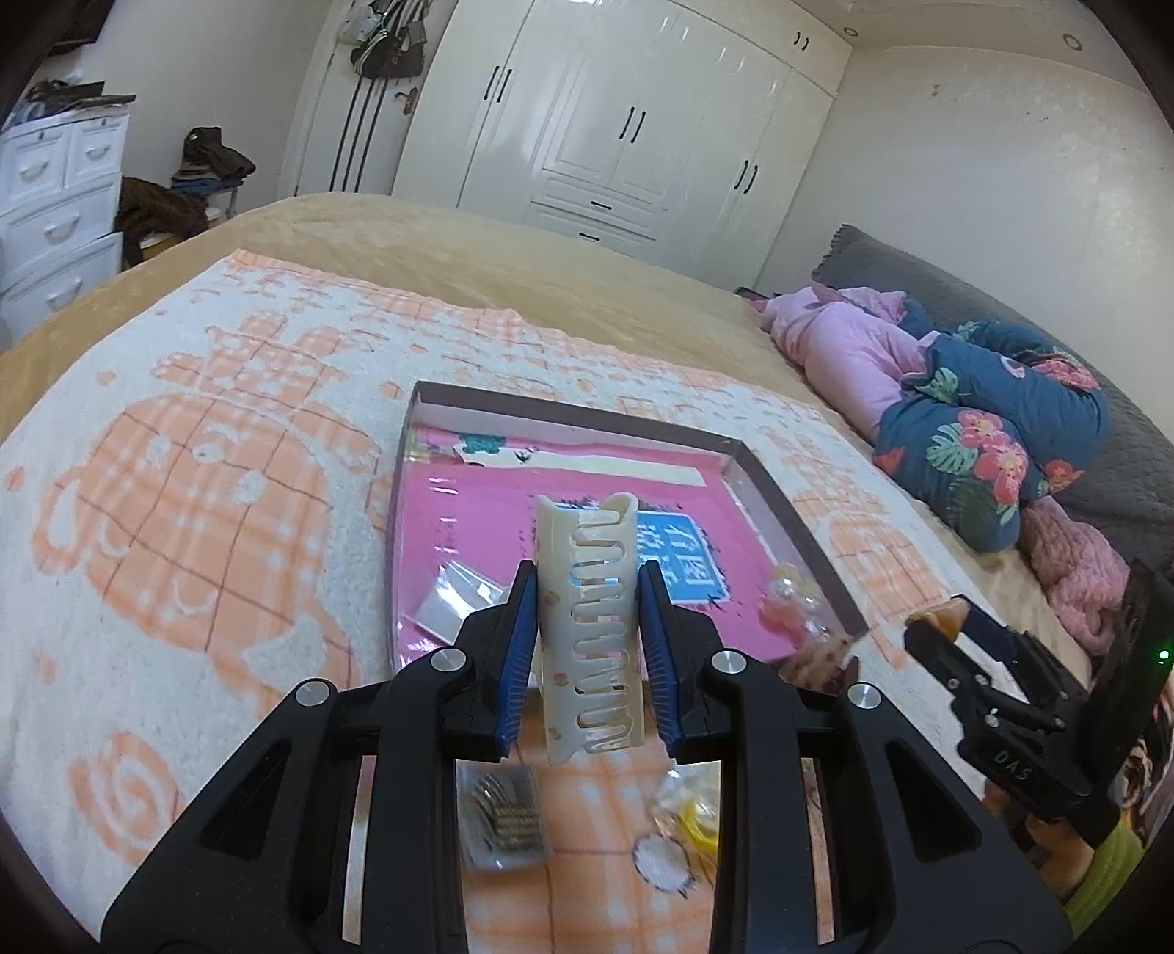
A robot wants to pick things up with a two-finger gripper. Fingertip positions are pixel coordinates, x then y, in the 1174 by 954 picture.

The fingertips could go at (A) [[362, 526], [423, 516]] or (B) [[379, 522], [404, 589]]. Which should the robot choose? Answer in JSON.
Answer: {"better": "A", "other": "finger_hits_object"}

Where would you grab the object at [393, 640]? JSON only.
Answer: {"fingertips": [[368, 534], [415, 538]]}

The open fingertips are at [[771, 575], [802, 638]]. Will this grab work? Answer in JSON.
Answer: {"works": true}

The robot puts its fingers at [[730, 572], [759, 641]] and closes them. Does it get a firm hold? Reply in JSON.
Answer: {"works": false, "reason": "misses"}

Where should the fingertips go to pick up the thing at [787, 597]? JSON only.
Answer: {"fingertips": [[739, 581], [823, 636]]}

